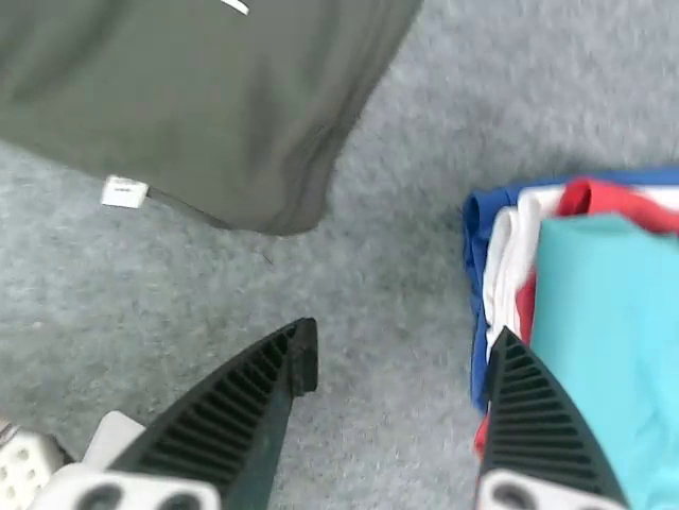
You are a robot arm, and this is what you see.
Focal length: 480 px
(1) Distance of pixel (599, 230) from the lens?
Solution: 181 millimeters.
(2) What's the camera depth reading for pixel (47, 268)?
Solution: 200 millimeters.
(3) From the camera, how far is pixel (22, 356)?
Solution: 201 millimeters.
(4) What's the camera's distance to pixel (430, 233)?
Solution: 240 millimeters.
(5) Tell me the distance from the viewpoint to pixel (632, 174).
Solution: 251 millimeters.
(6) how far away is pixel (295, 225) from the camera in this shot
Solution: 223 millimeters.
